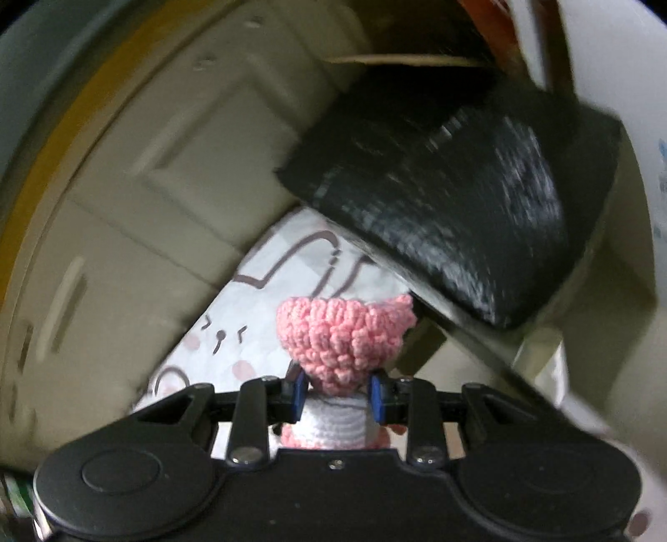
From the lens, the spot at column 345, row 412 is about 4.5 in away.
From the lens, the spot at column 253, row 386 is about 3.7 in away.
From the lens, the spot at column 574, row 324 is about 10.0 in away.
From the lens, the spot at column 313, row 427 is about 4.5 in away.
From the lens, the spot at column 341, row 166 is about 12.3 in away.
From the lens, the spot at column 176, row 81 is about 10.5 in away.
